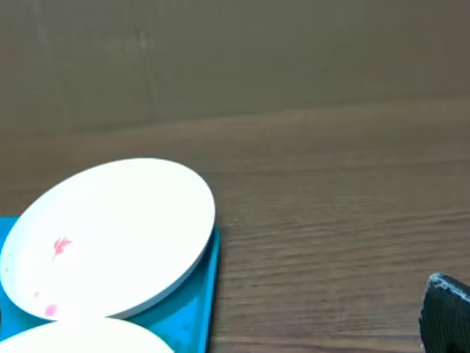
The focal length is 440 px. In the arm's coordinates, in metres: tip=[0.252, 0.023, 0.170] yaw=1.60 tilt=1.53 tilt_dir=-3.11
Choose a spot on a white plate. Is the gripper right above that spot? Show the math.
White plate: pixel (106, 240)
Going straight down, the gripper lands: below the image
Offset right in the image: about -0.119 m
Offset up in the image: about 0.246 m
Image right, in the arm's axes = (cos(yaw), sin(yaw)) = (cos(1.60), sin(1.60)) = (-0.029, 1.000)
Image up, in the arm's axes = (-sin(yaw), cos(yaw)) = (-1.000, -0.029)
Move = offset right * image right + offset up * image up = -0.119 * (-0.029, 1.000) + 0.246 * (-1.000, -0.029) = (-0.243, -0.126) m
New position = tip + move = (0.252, 0.023) + (-0.243, -0.126) = (0.009, -0.103) m
Length of the move = sqrt((-0.243)^2 + (-0.126)^2) = 0.274 m
Lined up (within 0.02 m)? 0.274 >= 0.02, so no
